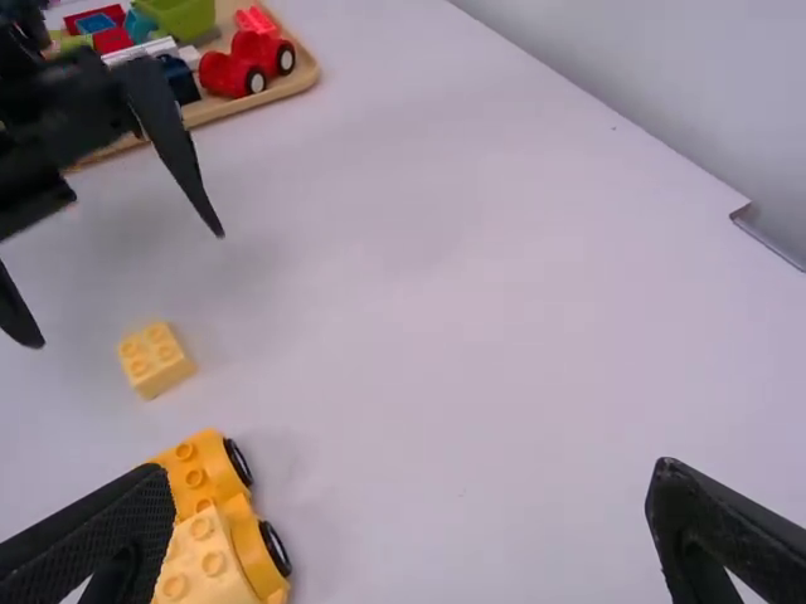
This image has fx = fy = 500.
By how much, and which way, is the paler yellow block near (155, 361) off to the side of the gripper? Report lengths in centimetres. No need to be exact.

15cm to the left.

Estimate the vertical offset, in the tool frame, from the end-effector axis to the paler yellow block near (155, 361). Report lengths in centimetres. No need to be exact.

8cm down.

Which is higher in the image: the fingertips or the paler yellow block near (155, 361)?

The paler yellow block near (155, 361).

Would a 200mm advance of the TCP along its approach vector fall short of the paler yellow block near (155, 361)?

No.

